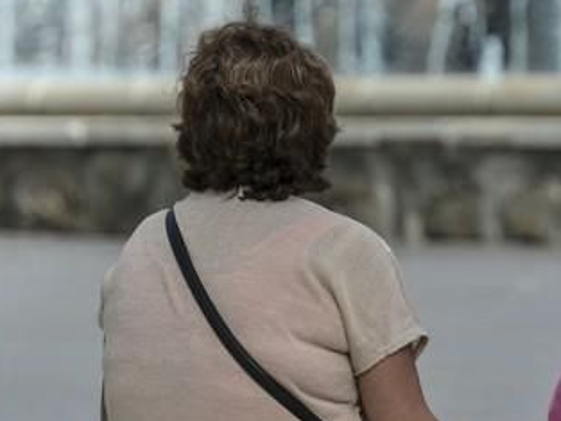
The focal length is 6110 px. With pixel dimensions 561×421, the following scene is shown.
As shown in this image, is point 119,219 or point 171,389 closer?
point 171,389

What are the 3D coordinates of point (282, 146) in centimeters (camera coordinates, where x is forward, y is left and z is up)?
(775, 0, 8)

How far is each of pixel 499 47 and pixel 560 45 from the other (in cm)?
75

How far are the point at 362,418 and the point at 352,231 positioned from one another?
269 millimetres

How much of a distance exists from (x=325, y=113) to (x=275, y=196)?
16 cm

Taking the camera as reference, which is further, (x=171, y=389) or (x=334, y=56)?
(x=334, y=56)

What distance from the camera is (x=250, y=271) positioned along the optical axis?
7750 mm

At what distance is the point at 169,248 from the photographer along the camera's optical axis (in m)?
7.92

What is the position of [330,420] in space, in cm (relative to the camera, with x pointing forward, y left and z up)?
(773, -6, -27)

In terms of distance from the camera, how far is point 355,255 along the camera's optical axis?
7688 mm

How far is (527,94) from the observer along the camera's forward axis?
28.4 m

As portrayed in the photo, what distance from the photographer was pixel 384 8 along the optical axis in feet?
163

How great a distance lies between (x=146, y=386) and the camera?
25.7 feet

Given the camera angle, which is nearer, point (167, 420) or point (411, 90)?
point (167, 420)

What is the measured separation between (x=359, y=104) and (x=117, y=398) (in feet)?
71.3

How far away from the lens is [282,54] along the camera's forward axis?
7.68 m

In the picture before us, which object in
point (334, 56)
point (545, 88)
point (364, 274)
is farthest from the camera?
point (334, 56)

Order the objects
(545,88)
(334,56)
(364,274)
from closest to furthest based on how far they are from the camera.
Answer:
(364,274)
(545,88)
(334,56)

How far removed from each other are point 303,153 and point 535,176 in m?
20.6

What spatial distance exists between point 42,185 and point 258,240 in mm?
23250

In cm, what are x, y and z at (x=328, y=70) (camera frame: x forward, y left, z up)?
(773, -6, 18)

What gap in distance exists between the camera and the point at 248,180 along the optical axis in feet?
25.6

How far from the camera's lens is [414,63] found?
158 feet
